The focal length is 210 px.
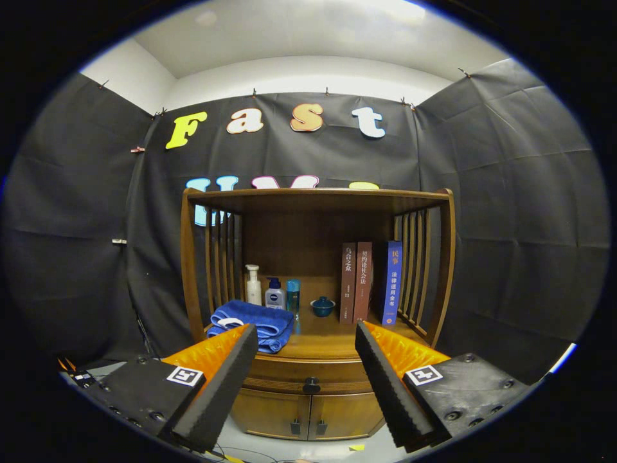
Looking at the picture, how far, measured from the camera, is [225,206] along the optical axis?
1.753 ft

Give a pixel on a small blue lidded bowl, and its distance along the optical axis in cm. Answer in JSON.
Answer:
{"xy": [321, 305], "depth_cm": 59.1}

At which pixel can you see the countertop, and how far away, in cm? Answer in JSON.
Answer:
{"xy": [328, 344], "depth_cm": 42.3}

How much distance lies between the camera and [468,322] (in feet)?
2.184

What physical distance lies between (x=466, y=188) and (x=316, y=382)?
1.127 metres

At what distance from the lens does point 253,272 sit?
1.971ft

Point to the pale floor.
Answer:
(290, 449)

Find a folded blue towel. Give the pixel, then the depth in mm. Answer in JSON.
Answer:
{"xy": [253, 317], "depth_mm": 455}

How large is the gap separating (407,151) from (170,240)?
1.584 metres

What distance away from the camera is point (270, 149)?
1152 millimetres

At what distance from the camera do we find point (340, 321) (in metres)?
0.545

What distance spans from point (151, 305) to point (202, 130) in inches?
54.50

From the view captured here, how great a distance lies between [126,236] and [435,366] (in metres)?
1.528

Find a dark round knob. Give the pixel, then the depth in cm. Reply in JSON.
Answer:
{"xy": [311, 386], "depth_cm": 32.3}

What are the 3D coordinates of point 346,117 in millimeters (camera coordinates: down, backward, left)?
(-876, -1195, -253)

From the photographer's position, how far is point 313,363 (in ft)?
1.125

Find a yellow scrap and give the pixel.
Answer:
(357, 447)

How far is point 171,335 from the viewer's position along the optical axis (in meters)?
1.020

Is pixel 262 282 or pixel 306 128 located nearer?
pixel 262 282

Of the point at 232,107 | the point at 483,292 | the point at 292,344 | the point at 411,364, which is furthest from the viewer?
the point at 232,107

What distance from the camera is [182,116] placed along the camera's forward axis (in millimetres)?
1150

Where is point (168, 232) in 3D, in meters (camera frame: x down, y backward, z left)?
(-0.003, -1.038, 0.816)

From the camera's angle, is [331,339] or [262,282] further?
[262,282]
